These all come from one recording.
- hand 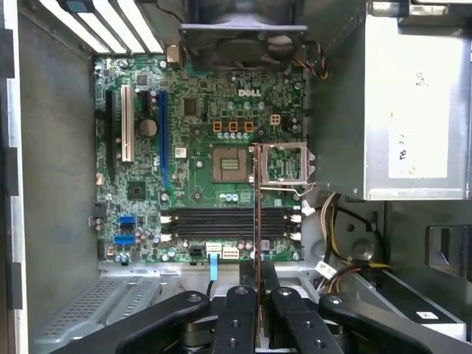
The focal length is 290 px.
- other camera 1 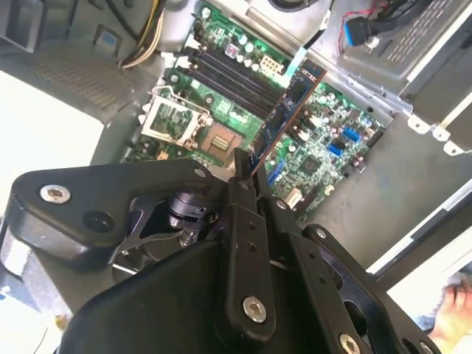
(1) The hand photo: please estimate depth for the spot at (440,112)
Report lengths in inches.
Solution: 8.1
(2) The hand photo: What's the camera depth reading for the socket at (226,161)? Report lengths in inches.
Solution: 13.6
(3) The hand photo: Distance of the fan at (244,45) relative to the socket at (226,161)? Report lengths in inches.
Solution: 5.7
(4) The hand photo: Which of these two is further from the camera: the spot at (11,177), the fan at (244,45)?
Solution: fan at (244,45)
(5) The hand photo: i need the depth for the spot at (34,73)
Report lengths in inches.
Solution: 9.5
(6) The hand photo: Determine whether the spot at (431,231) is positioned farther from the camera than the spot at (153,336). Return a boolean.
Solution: True
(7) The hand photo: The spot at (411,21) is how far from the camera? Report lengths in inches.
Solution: 7.8
